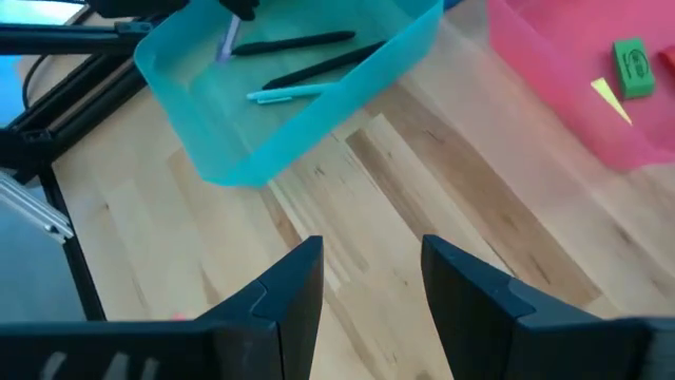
> What depth does the camera see the green eraser at <631, 64> at? Answer in cm. Reply in plain English.
About 28 cm.
> How do the surface at <501, 76> and the surface at <108, 79> compare, which is closer to the camera? Reply in plain English.
That would be the surface at <501, 76>.
> How far from the camera would you say the surface at <192, 99> is? Answer in cm. Reply in plain English.
The camera is 39 cm from the surface at <192, 99>.
> How far is the surface at <658, 107> to the surface at <108, 79>? Answer in cm. Reply in plain English.
Around 57 cm, point to point.
> Distance of the surface at <20, 203> from the lens? Answer in cm. Reply in plain English.
37 cm.
> Out of the surface at <658, 107> and the surface at <143, 250>, which is closer in? Reply in plain English.
Closer: the surface at <658, 107>
> For this image, determine the depth of the surface at <264, 138>. Answer in cm. Reply in plain English.
About 36 cm from the camera.
> Roughly how far is the surface at <501, 76> from the green eraser at <631, 64> in the actual scene? Answer in cm. Reply in plain English.
Approximately 10 cm.
